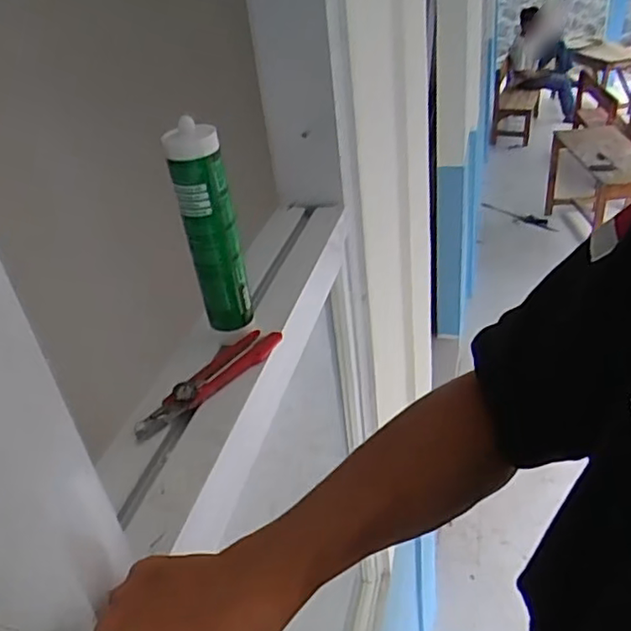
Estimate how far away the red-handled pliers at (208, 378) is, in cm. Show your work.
Edges: (134, 433), (280, 332)
True size across the line of sight ≈ 17.2 cm
Apparent size = √((280 - 134)² + (433 - 332)²) = 178 px
Focal length ≈ 630 px
Depth = focal length · true size / apparent size = 630 · 17.2 / 178 = 60.9 cm
